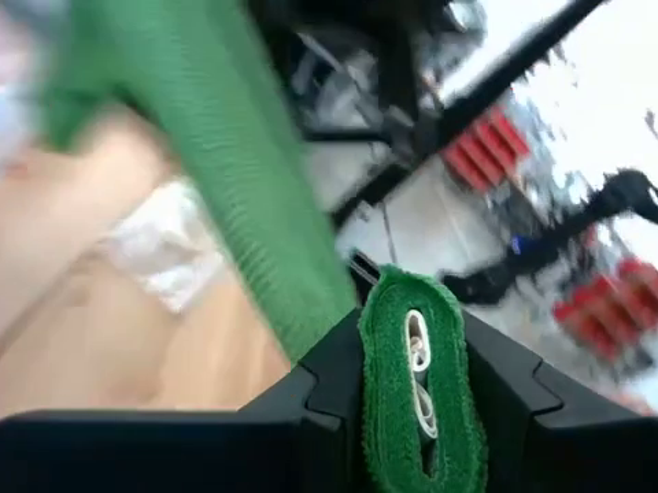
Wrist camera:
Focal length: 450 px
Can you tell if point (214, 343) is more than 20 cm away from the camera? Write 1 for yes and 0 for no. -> 1
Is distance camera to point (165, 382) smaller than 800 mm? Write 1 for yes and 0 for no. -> 1
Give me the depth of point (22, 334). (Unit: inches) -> 11.5 in
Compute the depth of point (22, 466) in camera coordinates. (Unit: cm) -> 3.7 cm
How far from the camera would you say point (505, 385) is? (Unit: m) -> 0.067 m
